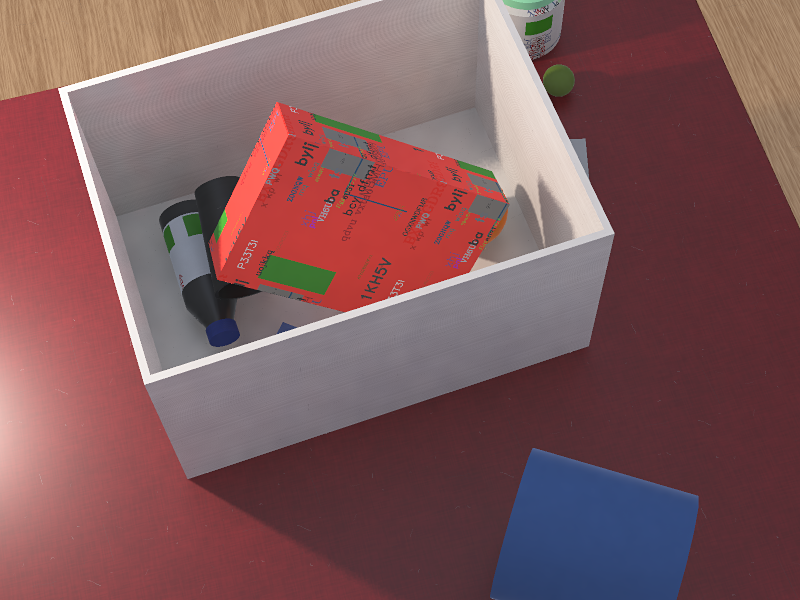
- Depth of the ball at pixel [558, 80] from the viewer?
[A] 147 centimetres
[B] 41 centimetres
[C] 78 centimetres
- [A] 147 centimetres
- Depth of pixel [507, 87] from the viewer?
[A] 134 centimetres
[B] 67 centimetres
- [A] 134 centimetres
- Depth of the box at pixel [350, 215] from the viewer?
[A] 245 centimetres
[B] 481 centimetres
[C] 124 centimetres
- [C] 124 centimetres
